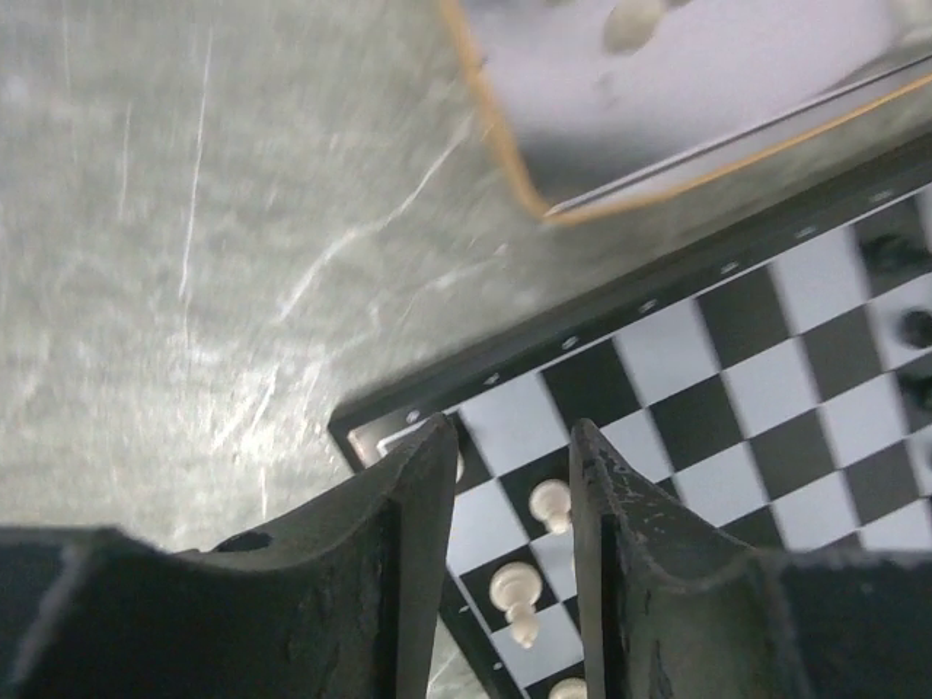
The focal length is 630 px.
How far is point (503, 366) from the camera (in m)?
0.230
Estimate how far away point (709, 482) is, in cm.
25.3
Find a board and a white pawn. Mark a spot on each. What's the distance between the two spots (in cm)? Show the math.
Board: at (734, 363), depth ≈ 24.1 cm
White pawn: at (516, 586), depth ≈ 24.5 cm
Offset across the image ≈ 12.1 cm
Depth offset = 24.5 − 24.1 = 0.4 cm
Total distance = √(offset across the image² + depth offset²) = √(12.1² + 0.4²) = 12.1 cm
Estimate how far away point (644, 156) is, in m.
0.232
